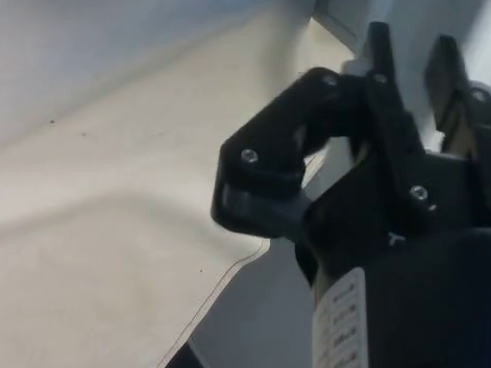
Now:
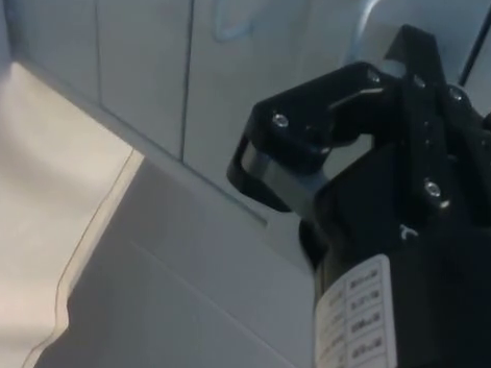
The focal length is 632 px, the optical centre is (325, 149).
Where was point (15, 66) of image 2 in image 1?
[312, 16]
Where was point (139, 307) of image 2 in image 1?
[279, 280]
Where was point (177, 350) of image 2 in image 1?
[306, 327]
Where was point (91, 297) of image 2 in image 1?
hidden
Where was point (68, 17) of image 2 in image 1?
out of view
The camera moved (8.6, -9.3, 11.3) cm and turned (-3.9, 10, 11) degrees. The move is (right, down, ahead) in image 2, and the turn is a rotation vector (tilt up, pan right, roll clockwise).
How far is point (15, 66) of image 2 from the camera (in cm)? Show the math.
In image 1: (312, 16)
Lens distortion: small
Without the rotation = (312, 16) rotated by (3.9, -10, -11) degrees = (169, -17)
Parallax in x = 169 - 15 = 154 px
Pixels from centre = 169 - 325 = -156 px
Depth = (focal length * move right - pixels from centre * move ahead) / parallax = (632 * 8.6 - (-156) * 11.3) / 154 = (5435.2 - (-1762.8)) / 154 = 7198 / 154 = 46.7 cm
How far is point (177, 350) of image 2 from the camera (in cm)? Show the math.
In image 1: (306, 327)
Lens distortion: small
Without the rotation = (306, 327) rotated by (3.9, -10, -11) degrees = (226, 295)
Parallax in y = 295 - 350 = -55 px
Pixels from centre = 295 - 149 = 146 px
Depth = (focal length * move down - pixels from centre * move ahead) / parallax = (632 * (-9.3) - 146 * 11.3) / (-55) = (-5877.6 - 1649.8) / (-55) = -7527.4 / (-55) = 136.9 cm
